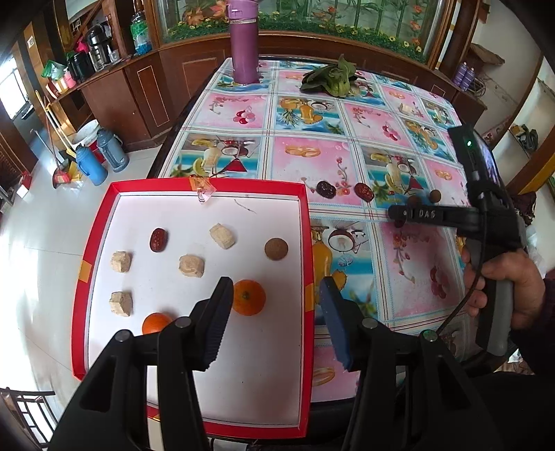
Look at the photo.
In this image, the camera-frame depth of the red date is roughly 21 cm.
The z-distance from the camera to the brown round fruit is 21 cm.
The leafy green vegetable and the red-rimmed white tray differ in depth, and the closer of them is the red-rimmed white tray.
